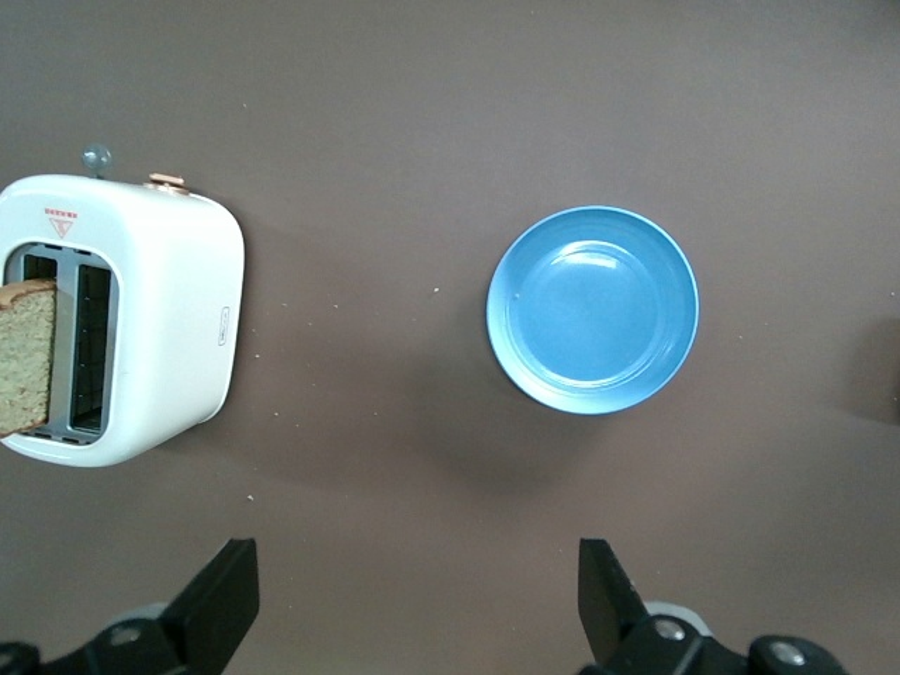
- How far is the white toaster at pixel 145,259 laterally from where the fingertips are? I need it in inches. Answer in a sentence.
- It's 8.5 inches left.
- How far is the bread slice at pixel 26,301 laterally from where the fingertips are? I need it in inches. Answer in a sentence.
- It's 11.4 inches left.
- How far is the blue plate at pixel 592,296 laterally from where the fingertips are? I need it in inches. Answer in a sentence.
- It's 5.7 inches right.
- Report the blue plate at pixel 592,296's offset above or below the gripper's aim line in the end effector's frame. I need it in inches. Answer in a sentence.
- Shift 3.0 inches up to line up.
